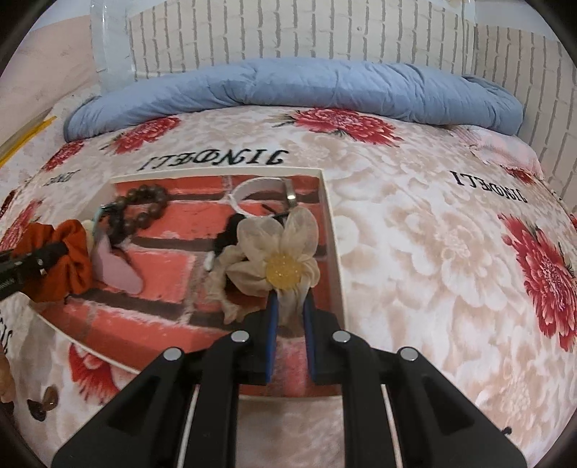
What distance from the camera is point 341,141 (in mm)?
365

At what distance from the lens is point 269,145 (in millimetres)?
365

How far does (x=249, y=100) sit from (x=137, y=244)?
1.798ft

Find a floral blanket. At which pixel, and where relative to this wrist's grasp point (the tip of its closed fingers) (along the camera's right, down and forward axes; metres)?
(433,252), offset (0.150, -0.020, 0.069)

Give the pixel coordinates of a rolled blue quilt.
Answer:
[289,90]

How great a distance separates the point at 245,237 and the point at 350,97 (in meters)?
0.592

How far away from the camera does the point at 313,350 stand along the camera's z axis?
0.074 metres

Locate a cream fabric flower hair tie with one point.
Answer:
(278, 252)

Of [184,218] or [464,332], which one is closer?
[464,332]

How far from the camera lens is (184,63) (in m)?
0.762

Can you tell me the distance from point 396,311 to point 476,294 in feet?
0.333

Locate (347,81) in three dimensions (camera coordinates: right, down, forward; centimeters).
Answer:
(16.7, -44.6, 51.0)

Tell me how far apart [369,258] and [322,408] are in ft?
0.444

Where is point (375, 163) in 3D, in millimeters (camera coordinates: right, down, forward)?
(135, -115, 318)

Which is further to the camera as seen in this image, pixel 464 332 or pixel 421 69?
pixel 421 69

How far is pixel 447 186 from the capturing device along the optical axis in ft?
0.955

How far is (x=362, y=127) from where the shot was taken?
17.80 inches

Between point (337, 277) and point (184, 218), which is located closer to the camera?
point (337, 277)

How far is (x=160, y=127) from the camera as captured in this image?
0.511 m

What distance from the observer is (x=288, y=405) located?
0.118 meters
